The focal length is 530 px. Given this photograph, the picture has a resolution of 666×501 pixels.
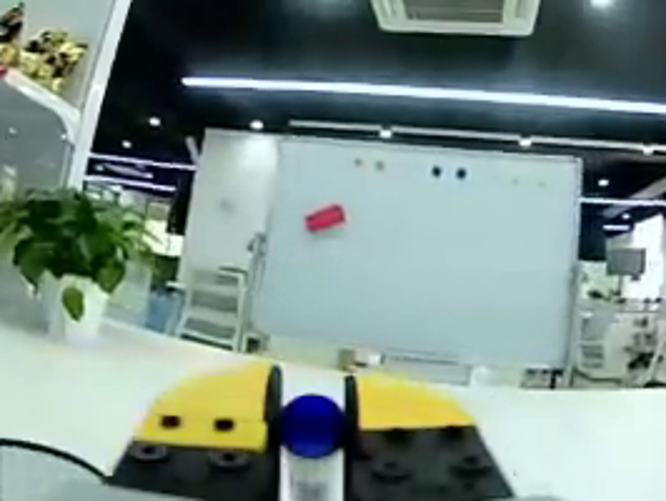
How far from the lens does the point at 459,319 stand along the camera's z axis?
4.652 feet

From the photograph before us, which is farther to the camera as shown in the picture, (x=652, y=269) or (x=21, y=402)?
(x=652, y=269)

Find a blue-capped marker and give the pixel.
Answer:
(311, 479)

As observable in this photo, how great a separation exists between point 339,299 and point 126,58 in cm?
426.8

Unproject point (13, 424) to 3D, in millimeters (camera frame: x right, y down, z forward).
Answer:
(-333, 211, 477)

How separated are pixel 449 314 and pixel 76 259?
95.1cm

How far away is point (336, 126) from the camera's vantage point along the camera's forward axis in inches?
216.68

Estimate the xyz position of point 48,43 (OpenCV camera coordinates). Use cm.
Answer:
(-71.7, -47.9, 110.8)

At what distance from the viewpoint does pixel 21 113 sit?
1.172 m

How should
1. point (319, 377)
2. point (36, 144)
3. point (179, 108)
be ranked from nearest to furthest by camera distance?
point (319, 377) < point (36, 144) < point (179, 108)

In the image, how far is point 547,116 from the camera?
4.864 metres

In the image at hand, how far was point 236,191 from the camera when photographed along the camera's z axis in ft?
17.542

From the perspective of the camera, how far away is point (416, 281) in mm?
1444

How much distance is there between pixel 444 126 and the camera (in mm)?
5341

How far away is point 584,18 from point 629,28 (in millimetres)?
392

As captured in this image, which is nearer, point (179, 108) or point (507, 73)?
point (507, 73)

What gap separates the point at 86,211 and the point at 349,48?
355.4 centimetres

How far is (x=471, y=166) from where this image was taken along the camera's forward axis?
4.694ft
